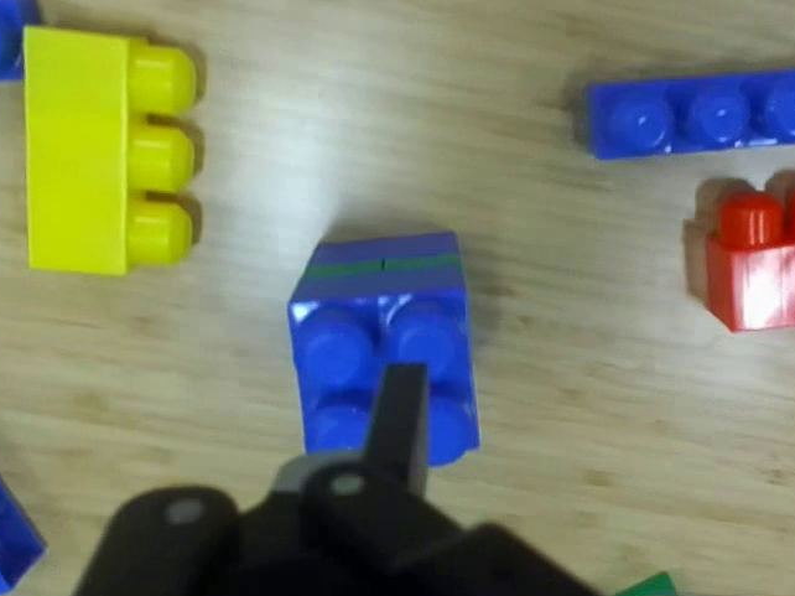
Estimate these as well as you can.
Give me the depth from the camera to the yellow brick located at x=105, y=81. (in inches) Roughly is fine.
roughly 14 in
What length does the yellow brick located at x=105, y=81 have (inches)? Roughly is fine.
roughly 4 in
